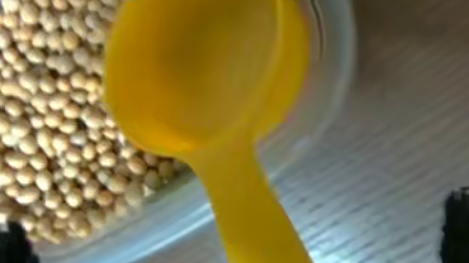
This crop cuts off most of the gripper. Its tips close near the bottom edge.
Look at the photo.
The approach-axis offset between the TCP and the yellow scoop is 0.054 m.
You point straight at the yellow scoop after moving 0.006 m to the left and 0.027 m up.
